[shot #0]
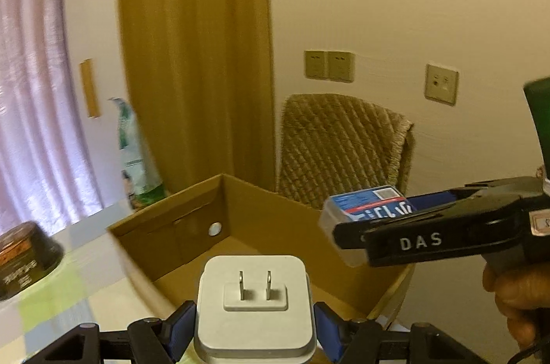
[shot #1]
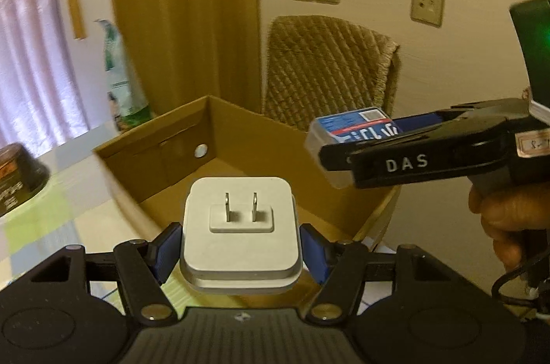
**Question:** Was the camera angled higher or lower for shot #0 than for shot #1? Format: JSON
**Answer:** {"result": "higher"}

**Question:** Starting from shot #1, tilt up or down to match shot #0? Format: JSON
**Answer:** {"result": "up"}

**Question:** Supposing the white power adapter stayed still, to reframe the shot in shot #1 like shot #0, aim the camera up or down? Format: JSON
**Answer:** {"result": "up"}

